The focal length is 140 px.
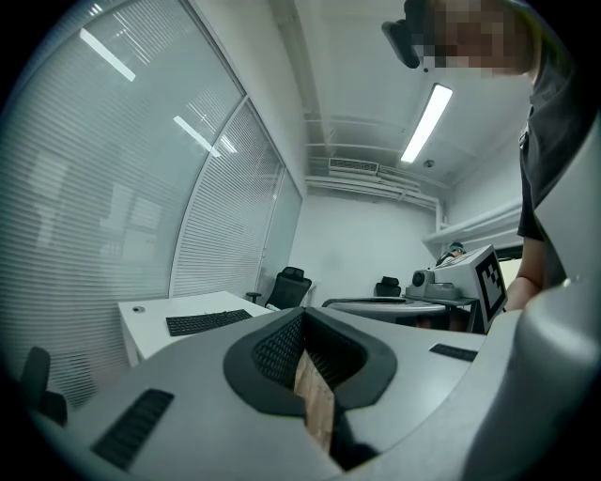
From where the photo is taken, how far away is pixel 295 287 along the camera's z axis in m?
1.762

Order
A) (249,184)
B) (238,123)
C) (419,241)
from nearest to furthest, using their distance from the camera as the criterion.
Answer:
(238,123), (249,184), (419,241)

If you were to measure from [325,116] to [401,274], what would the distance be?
3096mm

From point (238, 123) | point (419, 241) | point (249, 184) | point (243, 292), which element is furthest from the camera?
point (419, 241)

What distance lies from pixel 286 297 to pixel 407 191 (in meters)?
2.675

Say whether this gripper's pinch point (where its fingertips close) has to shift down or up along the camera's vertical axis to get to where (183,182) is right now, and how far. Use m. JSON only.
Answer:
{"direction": "up", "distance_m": 0.373}

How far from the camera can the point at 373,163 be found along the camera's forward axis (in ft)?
6.624

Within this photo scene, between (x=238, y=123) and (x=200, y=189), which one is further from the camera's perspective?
(x=238, y=123)

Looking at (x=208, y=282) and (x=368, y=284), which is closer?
(x=208, y=282)

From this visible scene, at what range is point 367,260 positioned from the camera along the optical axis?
2.527 meters

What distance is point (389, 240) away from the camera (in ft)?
8.334

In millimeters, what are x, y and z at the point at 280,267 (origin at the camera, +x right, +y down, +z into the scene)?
(-354, 460, 2288)

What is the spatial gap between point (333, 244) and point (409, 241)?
1.601m

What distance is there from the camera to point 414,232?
2494 mm

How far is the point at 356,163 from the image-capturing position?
2132 millimetres

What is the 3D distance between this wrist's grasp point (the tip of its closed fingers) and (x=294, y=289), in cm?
174.6

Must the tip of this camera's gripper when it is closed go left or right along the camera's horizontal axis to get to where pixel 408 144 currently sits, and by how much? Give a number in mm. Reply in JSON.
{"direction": "right", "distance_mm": 1308}

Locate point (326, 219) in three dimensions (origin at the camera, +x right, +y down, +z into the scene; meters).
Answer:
(0.484, -0.397, 2.753)

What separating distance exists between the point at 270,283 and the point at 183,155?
183.6 cm

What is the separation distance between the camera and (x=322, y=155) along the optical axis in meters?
2.627

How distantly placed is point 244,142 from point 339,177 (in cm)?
188.8

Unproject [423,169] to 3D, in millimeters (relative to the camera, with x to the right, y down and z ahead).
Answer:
(2310, -1324, 2025)

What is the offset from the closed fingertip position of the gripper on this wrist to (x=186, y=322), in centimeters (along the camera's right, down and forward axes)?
(-52.6, 32.2, 36.7)

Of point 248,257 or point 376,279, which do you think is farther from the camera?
point 376,279

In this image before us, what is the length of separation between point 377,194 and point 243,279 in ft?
8.762

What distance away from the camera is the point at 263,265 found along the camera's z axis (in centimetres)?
173.3

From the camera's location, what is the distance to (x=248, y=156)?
1.104 m
